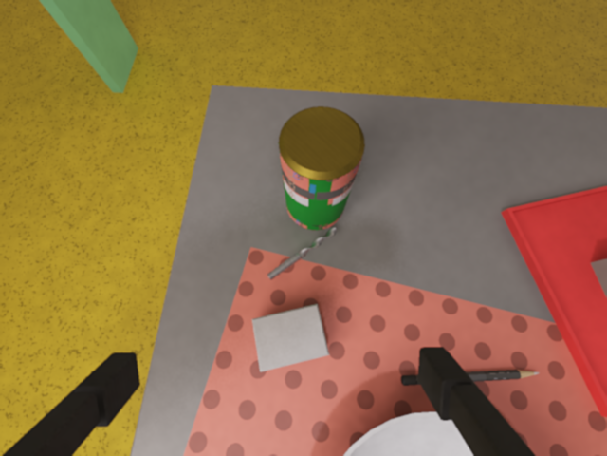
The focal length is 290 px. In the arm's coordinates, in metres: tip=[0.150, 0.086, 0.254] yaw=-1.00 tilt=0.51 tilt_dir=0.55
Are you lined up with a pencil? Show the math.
Pencil: pixel (478, 376)
Going straight down, the gripper lands at: (292, 344)
Error right in the image ≈ 0.171 m
Error up in the image ≈ -0.031 m
Image right, in the arm's axes = (cos(yaw), sin(yaw)) = (cos(-1.00), sin(-1.00)) = (0.540, -0.841)
Image up, in the arm's axes = (-sin(yaw), cos(yaw)) = (0.841, 0.540)
Move = error right · image right + error up · image up = 0.171 · (0.540, -0.841) + (-0.031) · (0.841, 0.540) = (0.066, -0.161) m
Target = tip + move = (0.150, 0.086) + (0.066, -0.161) = (0.216, -0.075) m
Length of the move = √(0.066² + (-0.161)²) = 0.174 m
Lined up (within 0.02 m)? 0.174 ≥ 0.02, so no
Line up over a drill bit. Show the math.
Drill bit: pixel (300, 255)
Going straight down, the gripper lands at: (292, 344)
Error right in the image ≈ 0.008 m
Error up in the image ≈ 0.086 m
Image right, in the arm's axes = (cos(yaw), sin(yaw)) = (cos(-1.00), sin(-1.00)) = (0.540, -0.841)
Image up, in the arm's axes = (-sin(yaw), cos(yaw)) = (0.841, 0.540)
Move = error right · image right + error up · image up = 0.008 · (0.540, -0.841) + 0.086 · (0.841, 0.540) = (0.077, 0.040) m
Target = tip + move = (0.150, 0.086) + (0.077, 0.040) = (0.227, 0.126) m
Length of the move = √(0.077² + 0.040²) = 0.087 m
Lined up already (within 0.02 m)? 0.087 ≥ 0.02, so no
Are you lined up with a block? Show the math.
Block: pixel (289, 337)
Going straight down, the gripper lands at: (292, 344)
Error right in the image ≈ -0.002 m
Error up in the image ≈ 0.006 m
Image right, in the arm's axes = (cos(yaw), sin(yaw)) = (cos(-1.00), sin(-1.00)) = (0.540, -0.841)
Image up, in the arm's axes = (-sin(yaw), cos(yaw)) = (0.841, 0.540)
Move = error right · image right + error up · image up = -0.002 · (0.540, -0.841) + 0.006 · (0.841, 0.540) = (0.004, 0.005) m
Target = tip + move = (0.150, 0.086) + (0.004, 0.005) = (0.154, 0.091) m
Length of the move = √(0.004² + 0.005²) = 0.006 m
Lined up (within 0.02 m)? 0.006 < 0.02, so yes
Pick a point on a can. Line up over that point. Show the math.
Can: pixel (319, 164)
Going straight down, the gripper lands at: (292, 344)
Error right in the image ≈ 0.023 m
Error up in the image ≈ 0.124 m
Image right, in the arm's axes = (cos(yaw), sin(yaw)) = (cos(-1.00), sin(-1.00)) = (0.540, -0.841)
Image up, in the arm's axes = (-sin(yaw), cos(yaw)) = (0.841, 0.540)
Move = error right · image right + error up · image up = 0.023 · (0.540, -0.841) + 0.124 · (0.841, 0.540) = (0.117, 0.048) m
Target = tip + move = (0.150, 0.086) + (0.117, 0.048) = (0.267, 0.134) m
Length of the move = √(0.117² + 0.048²) = 0.126 m
Lined up already (within 0.02 m)? 0.126 ≥ 0.02, so no
